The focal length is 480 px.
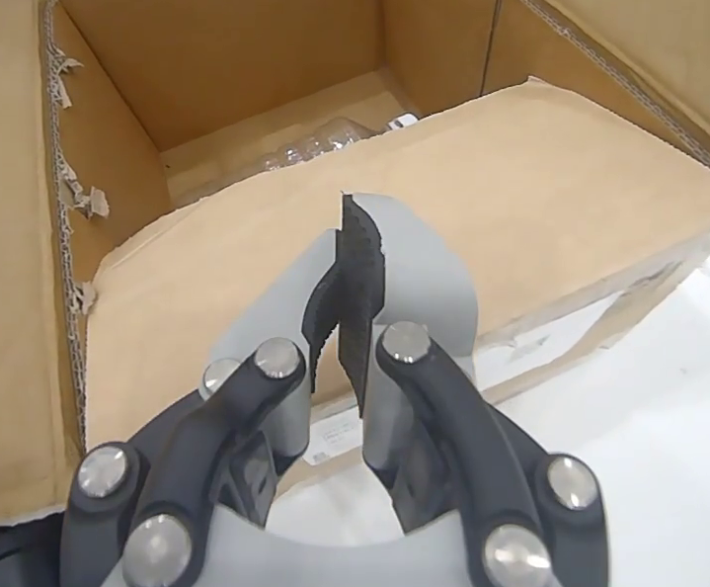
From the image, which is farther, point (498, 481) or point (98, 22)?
point (98, 22)

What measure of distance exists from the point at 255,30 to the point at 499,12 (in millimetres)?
166

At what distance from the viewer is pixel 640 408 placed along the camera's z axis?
0.928 ft

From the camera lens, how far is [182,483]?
65mm

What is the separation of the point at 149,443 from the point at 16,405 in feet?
0.299

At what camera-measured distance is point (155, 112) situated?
0.323 meters

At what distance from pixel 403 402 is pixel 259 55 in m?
0.317

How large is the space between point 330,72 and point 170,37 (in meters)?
0.128

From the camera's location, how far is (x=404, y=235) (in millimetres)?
105

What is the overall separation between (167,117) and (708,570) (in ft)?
1.400

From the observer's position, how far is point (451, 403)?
7.5cm

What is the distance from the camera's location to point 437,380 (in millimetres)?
78

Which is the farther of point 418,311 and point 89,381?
point 89,381

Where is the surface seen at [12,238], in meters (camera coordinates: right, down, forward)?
(-0.123, -0.019, 0.162)

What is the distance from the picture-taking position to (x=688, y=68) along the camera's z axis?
168 millimetres

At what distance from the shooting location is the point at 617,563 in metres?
0.255

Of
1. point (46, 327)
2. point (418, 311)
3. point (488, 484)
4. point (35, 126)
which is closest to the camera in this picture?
point (488, 484)

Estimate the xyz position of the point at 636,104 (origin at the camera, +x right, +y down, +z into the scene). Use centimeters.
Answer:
(11.4, -7.6, 18.4)

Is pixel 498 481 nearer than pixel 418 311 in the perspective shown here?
Yes

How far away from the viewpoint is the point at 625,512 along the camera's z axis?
26.3cm

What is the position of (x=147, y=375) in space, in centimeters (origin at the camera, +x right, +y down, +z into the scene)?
(-6.7, 2.6, 15.1)

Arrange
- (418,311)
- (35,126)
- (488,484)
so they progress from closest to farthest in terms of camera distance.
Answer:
(488,484) → (418,311) → (35,126)

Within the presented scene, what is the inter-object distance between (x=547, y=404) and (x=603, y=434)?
3.4 centimetres
